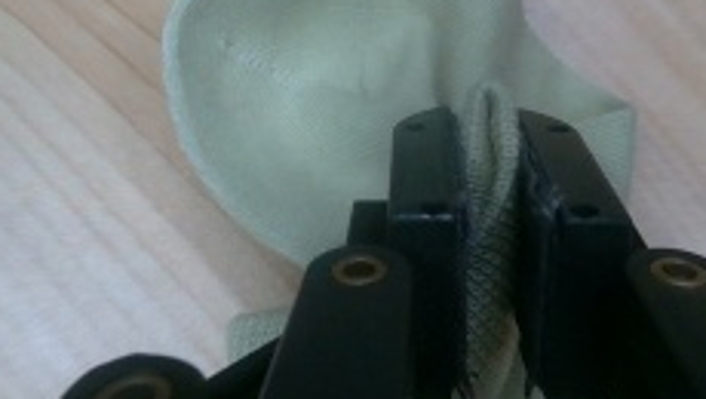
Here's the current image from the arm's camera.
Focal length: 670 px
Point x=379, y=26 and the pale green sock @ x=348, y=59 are 0.009 metres apart.
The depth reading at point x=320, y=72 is 0.128 metres.
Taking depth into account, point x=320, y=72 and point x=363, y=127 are 0.014 metres apart.
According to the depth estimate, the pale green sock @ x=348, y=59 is 0.128 metres from the camera.
